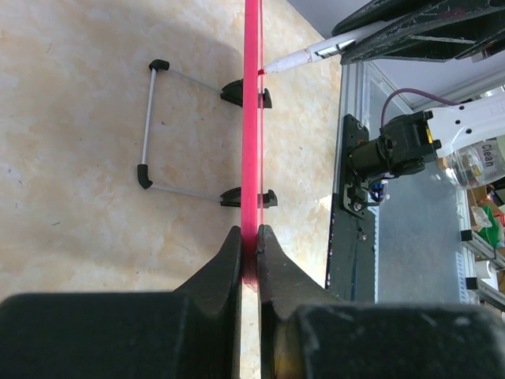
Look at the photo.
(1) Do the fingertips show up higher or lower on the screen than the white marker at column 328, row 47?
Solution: lower
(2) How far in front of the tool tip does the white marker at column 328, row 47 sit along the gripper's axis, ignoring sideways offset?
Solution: 10.9 cm
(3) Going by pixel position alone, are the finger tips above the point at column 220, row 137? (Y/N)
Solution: N
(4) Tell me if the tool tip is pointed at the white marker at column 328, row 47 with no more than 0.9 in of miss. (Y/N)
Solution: N
